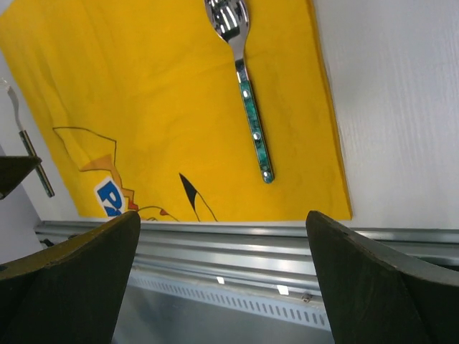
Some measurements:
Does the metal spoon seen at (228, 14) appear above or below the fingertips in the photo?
above
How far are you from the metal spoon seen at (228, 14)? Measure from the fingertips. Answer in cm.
about 19.8 cm
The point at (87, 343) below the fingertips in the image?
yes
